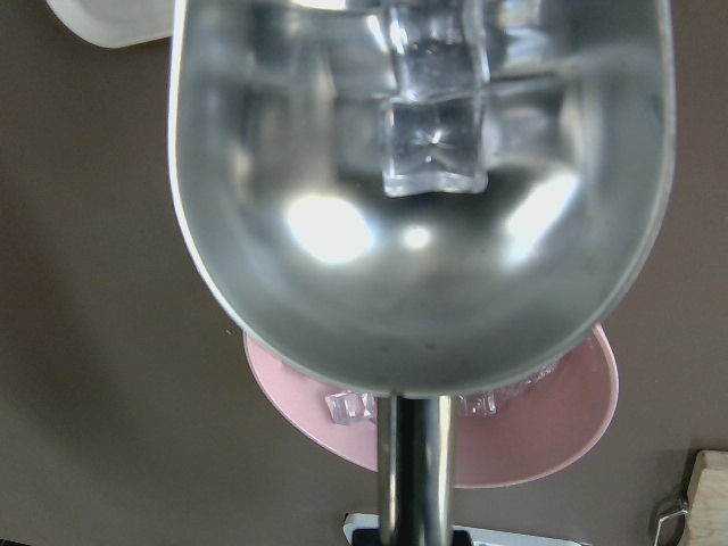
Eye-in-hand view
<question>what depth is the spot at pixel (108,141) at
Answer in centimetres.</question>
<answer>35.6 cm.</answer>
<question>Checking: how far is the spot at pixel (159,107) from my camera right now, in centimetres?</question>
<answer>32.9 cm.</answer>
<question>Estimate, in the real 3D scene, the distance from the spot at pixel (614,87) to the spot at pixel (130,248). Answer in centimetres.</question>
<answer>39.1 cm.</answer>
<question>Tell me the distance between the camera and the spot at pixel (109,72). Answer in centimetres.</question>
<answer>32.3 cm.</answer>
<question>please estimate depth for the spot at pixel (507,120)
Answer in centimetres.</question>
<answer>11.3 cm.</answer>
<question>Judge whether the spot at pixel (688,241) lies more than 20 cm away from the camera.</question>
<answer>Yes.</answer>
